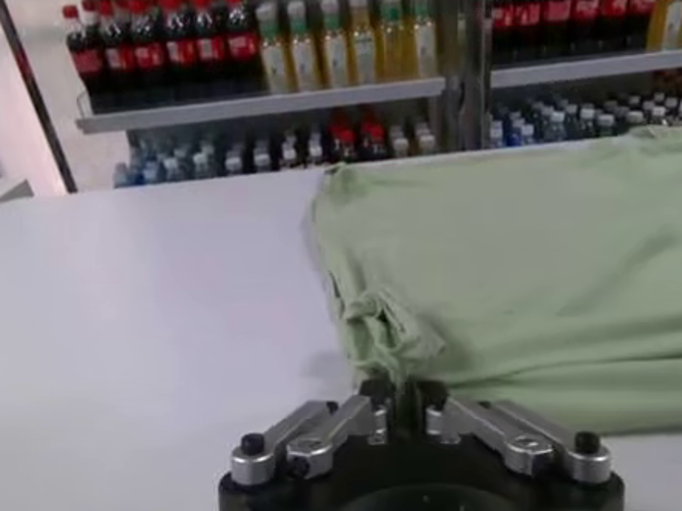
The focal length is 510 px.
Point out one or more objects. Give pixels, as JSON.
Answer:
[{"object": "green shirt", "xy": [602, 267]}]

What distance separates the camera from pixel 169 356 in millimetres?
266

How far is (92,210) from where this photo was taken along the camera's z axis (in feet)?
1.525

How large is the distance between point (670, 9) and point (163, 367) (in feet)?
4.746

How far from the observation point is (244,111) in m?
1.233

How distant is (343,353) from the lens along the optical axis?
0.252m

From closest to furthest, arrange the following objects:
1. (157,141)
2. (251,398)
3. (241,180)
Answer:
(251,398), (241,180), (157,141)

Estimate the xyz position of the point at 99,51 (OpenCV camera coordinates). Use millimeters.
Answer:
(-551, -466, 1195)

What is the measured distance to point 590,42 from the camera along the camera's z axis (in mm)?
1235

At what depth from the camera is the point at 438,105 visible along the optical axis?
54.21 inches

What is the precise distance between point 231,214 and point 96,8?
3.453 feet

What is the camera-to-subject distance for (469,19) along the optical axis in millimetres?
1083

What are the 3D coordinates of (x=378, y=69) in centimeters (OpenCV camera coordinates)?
(9.5, -45.7, 124.7)

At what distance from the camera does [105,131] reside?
125.0 cm

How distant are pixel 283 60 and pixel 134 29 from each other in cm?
33.4

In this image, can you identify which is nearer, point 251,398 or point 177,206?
point 251,398

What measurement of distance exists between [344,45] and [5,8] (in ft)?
2.295

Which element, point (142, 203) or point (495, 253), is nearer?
point (495, 253)
